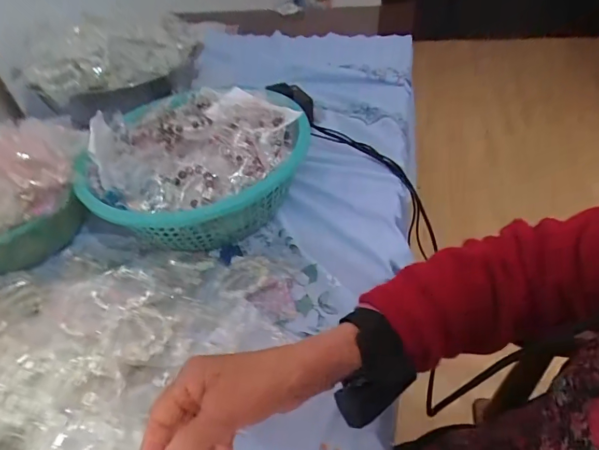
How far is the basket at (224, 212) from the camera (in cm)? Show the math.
Edges: (75, 166), (305, 155)
True span ~ 31.1 cm
Span in the image = sqrt((305 - 75)**2 + (166 - 155)**2) = 230 px
Focal length ~ 390 px
Distance = focal length * true span / span in the image = 390 * 31.1 / 230 = 52.7 cm
